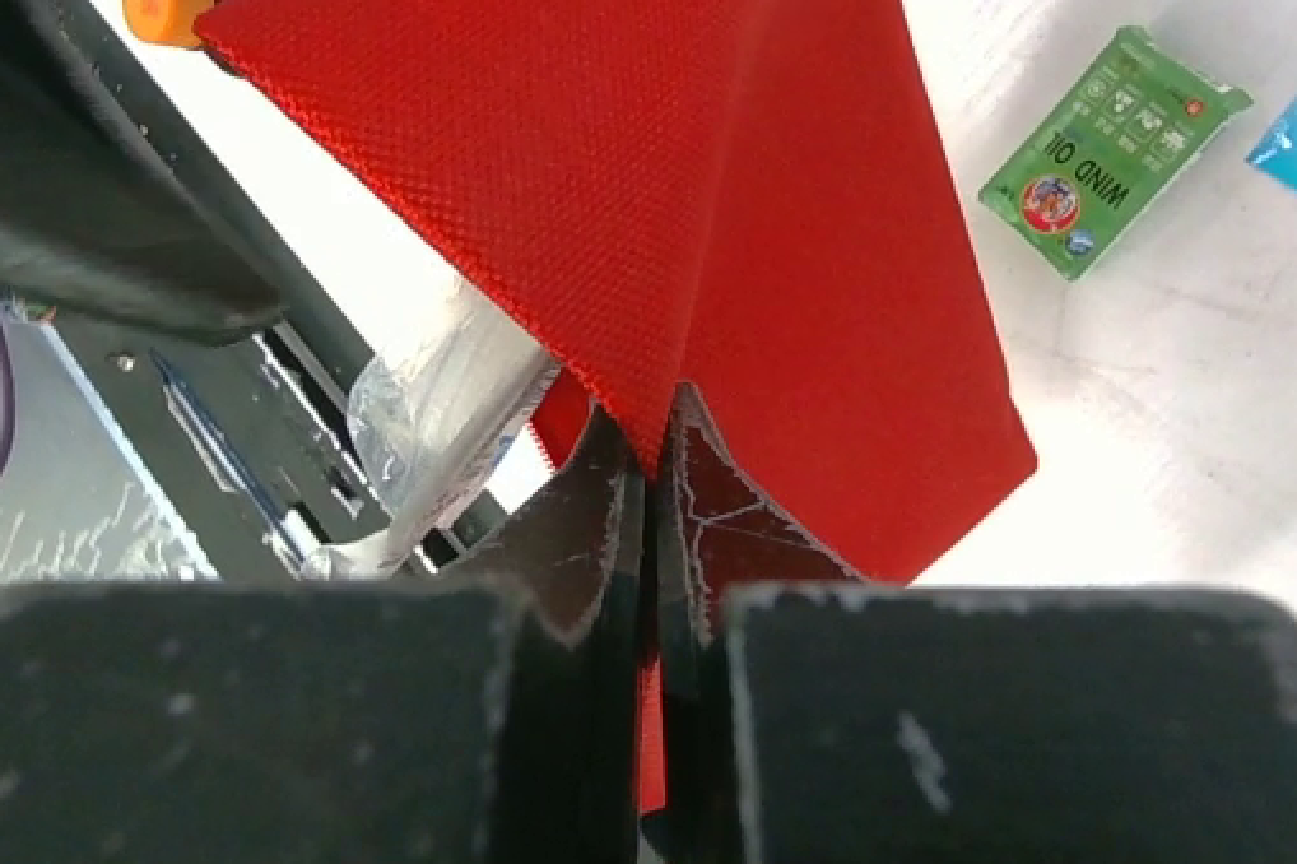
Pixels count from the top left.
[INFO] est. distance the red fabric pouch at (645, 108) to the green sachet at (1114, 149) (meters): 0.165
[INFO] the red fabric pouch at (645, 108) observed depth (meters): 0.128
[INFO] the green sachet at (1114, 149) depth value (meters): 0.247
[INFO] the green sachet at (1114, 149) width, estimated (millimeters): 33
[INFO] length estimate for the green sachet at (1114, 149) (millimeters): 55
